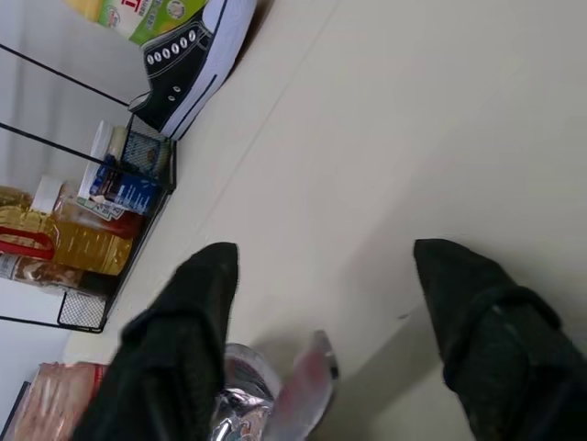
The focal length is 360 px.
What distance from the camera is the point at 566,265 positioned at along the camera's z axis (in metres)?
0.081

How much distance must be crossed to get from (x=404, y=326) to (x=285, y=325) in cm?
6.3

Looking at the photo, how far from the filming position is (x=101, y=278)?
543 millimetres

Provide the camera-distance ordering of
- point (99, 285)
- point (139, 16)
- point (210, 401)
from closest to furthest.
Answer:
point (210, 401)
point (139, 16)
point (99, 285)

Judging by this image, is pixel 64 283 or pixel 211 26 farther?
pixel 64 283

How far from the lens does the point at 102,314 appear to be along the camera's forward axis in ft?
1.856

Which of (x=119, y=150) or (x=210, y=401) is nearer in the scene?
(x=210, y=401)

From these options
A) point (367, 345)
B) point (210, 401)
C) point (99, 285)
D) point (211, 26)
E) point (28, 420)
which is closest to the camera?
point (210, 401)

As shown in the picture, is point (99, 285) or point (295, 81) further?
point (99, 285)

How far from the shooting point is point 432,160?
12.1 centimetres

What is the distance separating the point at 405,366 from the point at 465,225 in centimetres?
4.3

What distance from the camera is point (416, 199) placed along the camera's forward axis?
120 millimetres

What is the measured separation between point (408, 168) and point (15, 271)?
571mm

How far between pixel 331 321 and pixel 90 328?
55.7 centimetres

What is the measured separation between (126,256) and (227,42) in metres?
0.363

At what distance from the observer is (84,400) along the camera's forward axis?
211 mm

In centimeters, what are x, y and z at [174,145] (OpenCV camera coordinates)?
(-16.4, -10.8, 51.5)

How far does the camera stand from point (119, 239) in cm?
55.2

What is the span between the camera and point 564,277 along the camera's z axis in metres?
0.080

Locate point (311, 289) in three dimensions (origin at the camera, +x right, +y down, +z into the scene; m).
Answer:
(0.009, 0.028, 0.149)

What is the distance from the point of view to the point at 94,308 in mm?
560

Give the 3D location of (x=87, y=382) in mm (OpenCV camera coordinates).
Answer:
(-122, 97, 216)
